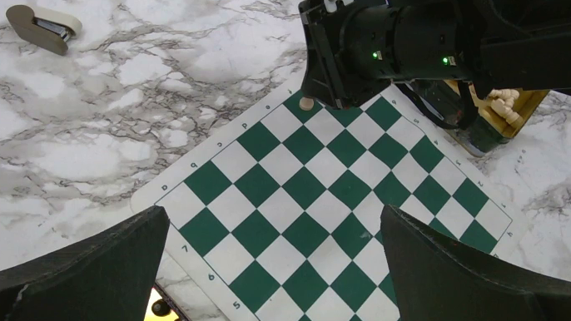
(1) Find the true width of the stapler. Roughly is fine.
Solution: 4 cm
(2) Tell me the distance between the camera and the board. Roughly is fine.
Solution: 39 cm
